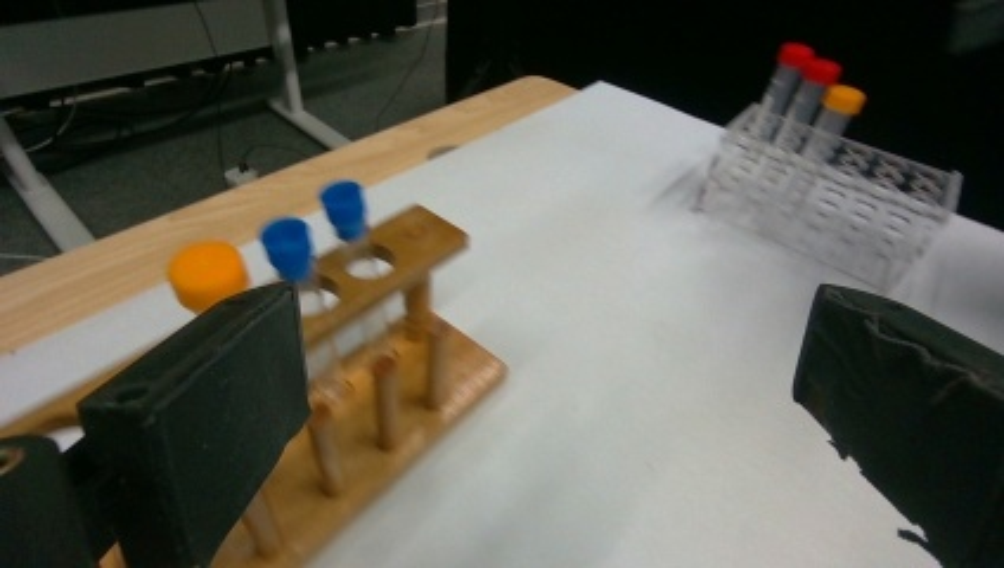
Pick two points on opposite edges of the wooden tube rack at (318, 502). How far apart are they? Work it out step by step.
Actual size ≈ 14.2 cm
Edge pixels: (336, 534), (444, 223)
Size in the image = √((444 - 336)² + (534 - 223)²) = 329 px
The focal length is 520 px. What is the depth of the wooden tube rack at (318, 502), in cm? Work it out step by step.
Distance = focal length · actual size / size in the image = 520 · 14.2 / 329 = 22.4 cm
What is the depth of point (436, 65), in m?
2.265
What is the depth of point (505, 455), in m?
0.253
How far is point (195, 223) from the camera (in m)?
0.391
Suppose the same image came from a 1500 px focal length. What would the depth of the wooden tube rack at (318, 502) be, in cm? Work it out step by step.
Distance = focal length · actual size / size in the image = 1500 · 14.2 / 329 = 64.7 cm
